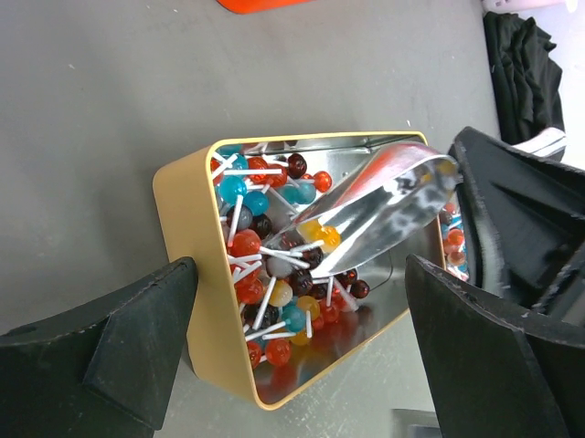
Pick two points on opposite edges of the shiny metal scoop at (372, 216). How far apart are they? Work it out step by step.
Actual span ≈ 4.6 cm
Edges: (342, 180), (395, 244)
Span in pixels = √((395 − 342)² + (244 − 180)²) = 83 px
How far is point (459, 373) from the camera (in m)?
0.097
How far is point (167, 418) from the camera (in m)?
0.168
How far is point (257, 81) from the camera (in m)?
0.222
